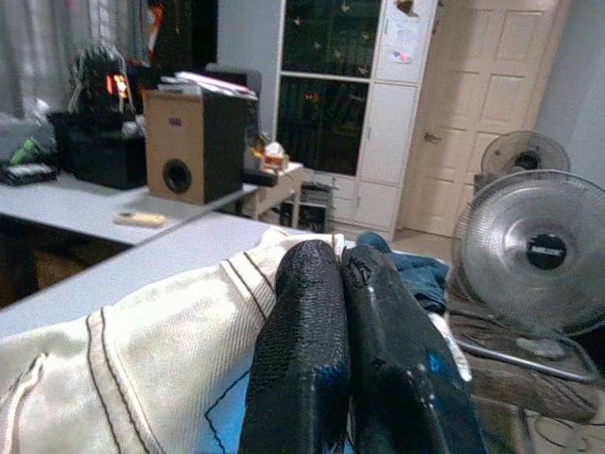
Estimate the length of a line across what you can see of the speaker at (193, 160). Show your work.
True span ~ 32.3 cm
Edge pixels: (193, 202), (195, 95)
Span in pixels = sqrt((195 - 193)**2 + (202 - 95)**2) = 107 px
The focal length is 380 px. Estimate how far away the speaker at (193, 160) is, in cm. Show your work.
Distance from the camera = focal length * true span / span in pixels = 380 * 32.3 / 107 = 114.7 cm
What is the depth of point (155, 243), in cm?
92.9
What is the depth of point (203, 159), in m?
1.158
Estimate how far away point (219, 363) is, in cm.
9.7
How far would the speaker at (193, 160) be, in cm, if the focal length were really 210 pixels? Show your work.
Distance from the camera = focal length * true span / span in pixels = 210 * 32.3 / 107 = 63.4 cm
